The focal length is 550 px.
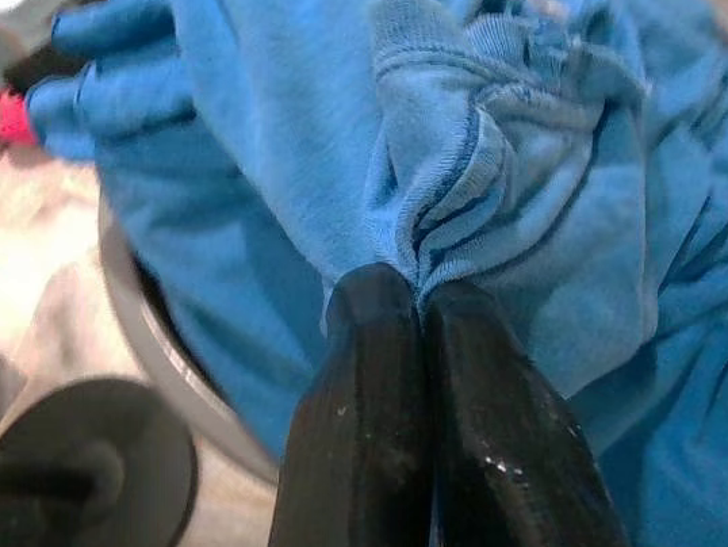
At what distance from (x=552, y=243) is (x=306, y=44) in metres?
0.08

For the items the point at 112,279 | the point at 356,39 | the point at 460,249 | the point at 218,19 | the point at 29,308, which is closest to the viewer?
the point at 460,249

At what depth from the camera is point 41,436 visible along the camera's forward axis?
82.1cm

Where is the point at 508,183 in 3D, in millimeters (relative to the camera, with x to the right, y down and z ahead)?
(29, -18, 109)

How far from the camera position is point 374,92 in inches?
4.92

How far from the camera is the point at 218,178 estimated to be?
0.19m

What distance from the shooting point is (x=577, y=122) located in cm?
13.5

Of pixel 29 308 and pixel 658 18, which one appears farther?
pixel 29 308

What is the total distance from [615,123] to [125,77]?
158 mm

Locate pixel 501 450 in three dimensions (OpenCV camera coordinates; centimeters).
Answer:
(1.5, 1.9, 5.9)

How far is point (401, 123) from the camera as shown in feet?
0.35

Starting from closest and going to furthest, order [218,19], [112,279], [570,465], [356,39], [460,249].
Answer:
[570,465] < [460,249] < [356,39] < [218,19] < [112,279]

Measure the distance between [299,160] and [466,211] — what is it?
0.146 ft

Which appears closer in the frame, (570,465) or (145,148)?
(570,465)

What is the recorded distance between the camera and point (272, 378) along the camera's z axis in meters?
0.18

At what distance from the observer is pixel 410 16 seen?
0.12 meters

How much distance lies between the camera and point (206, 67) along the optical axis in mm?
162

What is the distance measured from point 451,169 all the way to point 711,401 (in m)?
0.12

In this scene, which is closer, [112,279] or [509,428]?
[509,428]

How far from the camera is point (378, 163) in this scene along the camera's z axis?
11.3 cm

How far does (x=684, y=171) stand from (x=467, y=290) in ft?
0.46

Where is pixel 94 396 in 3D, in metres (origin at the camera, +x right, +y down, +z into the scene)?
(-0.401, 0.182, 0.837)

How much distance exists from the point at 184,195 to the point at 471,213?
0.391 ft
